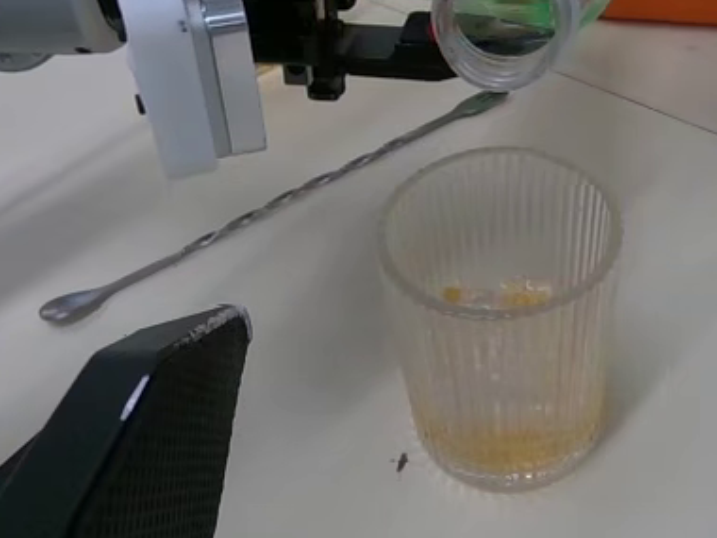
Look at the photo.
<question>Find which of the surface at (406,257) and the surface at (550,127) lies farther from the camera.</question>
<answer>The surface at (550,127), it's more distant.</answer>
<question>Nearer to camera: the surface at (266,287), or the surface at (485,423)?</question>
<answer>The surface at (485,423) is the nearer one.</answer>
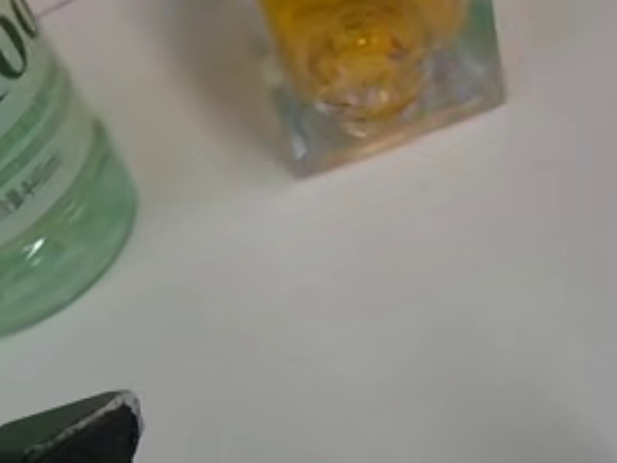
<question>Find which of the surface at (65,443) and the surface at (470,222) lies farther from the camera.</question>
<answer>The surface at (470,222), it's more distant.</answer>
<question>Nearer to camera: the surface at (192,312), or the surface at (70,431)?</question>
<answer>The surface at (70,431) is the nearer one.</answer>
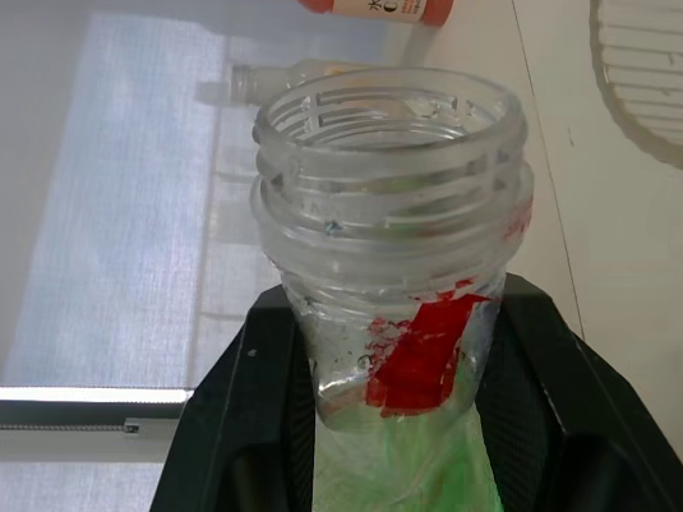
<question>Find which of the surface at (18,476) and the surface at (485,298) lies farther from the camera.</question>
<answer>The surface at (18,476), it's more distant.</answer>
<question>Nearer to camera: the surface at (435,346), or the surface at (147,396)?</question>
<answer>The surface at (435,346) is the nearer one.</answer>
